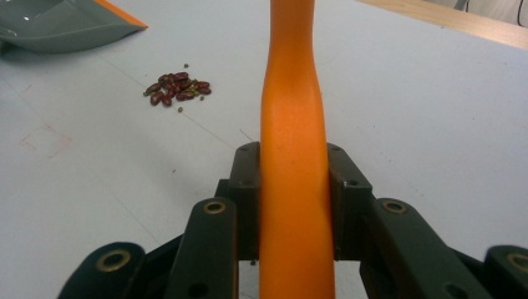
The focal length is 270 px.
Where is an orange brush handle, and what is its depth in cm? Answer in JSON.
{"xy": [295, 221], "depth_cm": 8.0}
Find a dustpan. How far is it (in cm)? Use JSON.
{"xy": [49, 26], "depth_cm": 37.1}
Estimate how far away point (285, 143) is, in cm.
9.0
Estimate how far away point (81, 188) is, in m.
0.215
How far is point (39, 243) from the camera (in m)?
0.190
